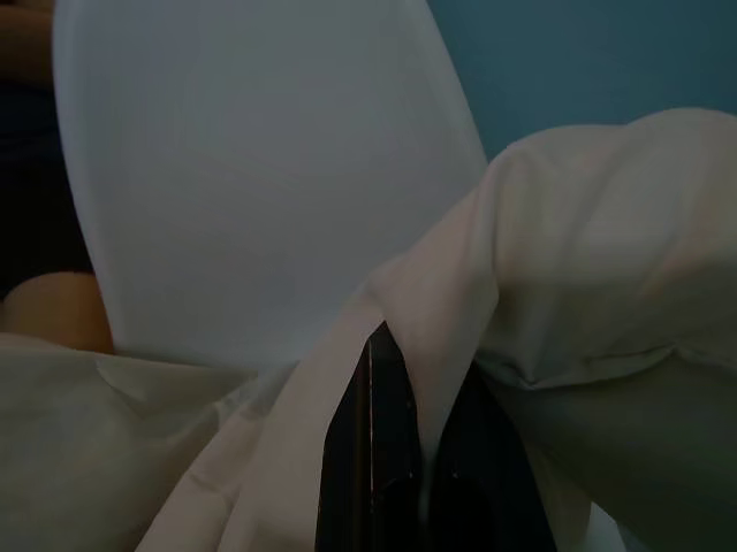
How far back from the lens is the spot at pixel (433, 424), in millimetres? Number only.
73

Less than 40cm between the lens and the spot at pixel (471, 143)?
yes

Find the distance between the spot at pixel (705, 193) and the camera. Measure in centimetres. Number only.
7.3

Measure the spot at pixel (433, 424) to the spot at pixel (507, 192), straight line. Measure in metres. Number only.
0.044

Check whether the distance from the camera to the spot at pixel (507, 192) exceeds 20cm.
no

